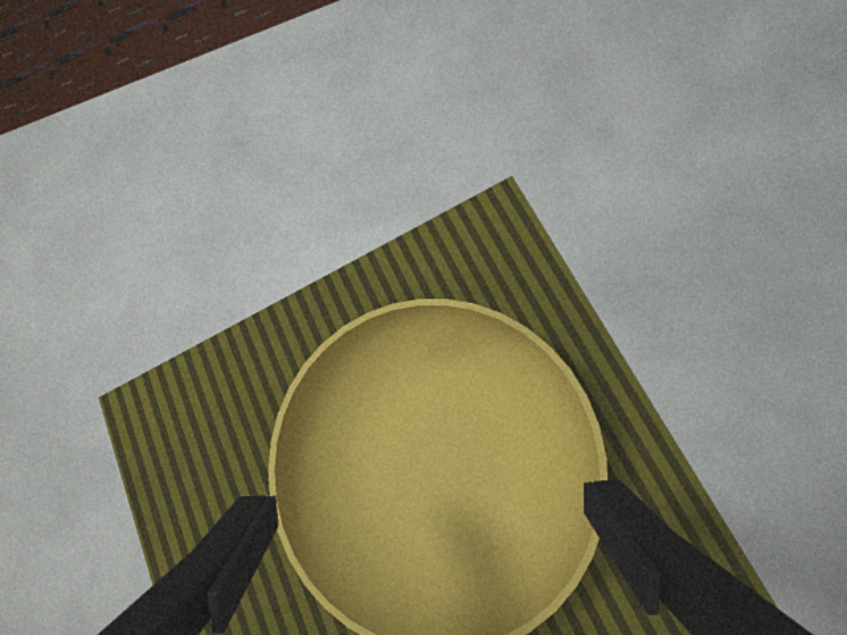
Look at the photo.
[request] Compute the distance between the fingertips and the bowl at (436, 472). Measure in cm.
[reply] 9.7 centimetres
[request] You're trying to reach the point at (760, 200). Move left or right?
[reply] Right
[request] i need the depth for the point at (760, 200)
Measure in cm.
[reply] 22.4 centimetres
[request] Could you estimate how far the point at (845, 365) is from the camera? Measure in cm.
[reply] 20.4 centimetres
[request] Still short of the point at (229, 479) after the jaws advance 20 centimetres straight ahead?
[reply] No
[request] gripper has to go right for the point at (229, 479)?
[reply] No
